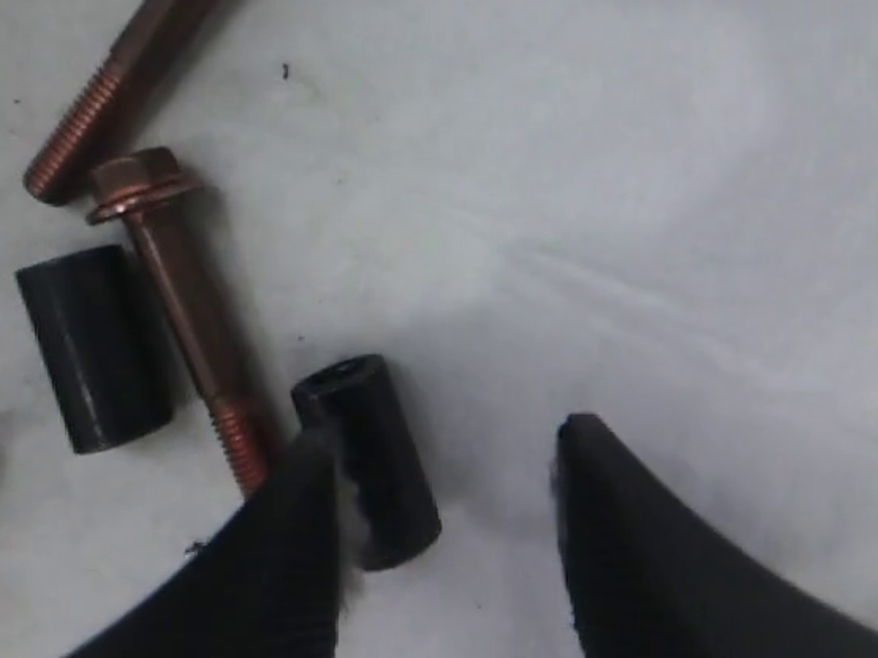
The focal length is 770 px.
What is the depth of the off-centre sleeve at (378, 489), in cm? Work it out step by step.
Actual span ≈ 3.6 cm
Endpoints: (333, 364), (406, 563)
Span in the image = √((406 − 333)² + (563 − 364)²) = 212 px
Distance = focal length × actual span ÷ span in the image = 770 × 3.6 ÷ 212 = 13.1 cm
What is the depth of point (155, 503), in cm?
14.4
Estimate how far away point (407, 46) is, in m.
0.135
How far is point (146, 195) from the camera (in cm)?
12.5
